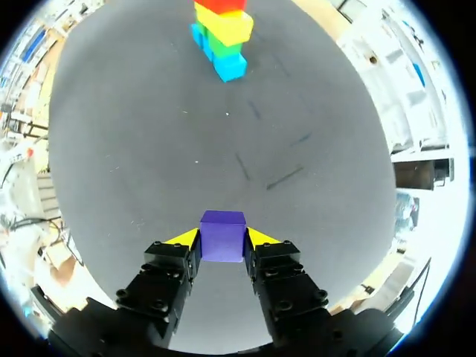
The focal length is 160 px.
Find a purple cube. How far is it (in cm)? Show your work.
Pixel: (222, 227)
Edge pixels: (200, 235), (243, 237)
Size in the image = √((243 − 200)² + (237 − 235)²) = 43 px
Physical size ≈ 2.7 cm
Depth = focal length × physical size / size in the image = 160 × 2.7 / 43 = 10.0 cm
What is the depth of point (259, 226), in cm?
18.8
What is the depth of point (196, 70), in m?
0.18
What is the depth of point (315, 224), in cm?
19.4
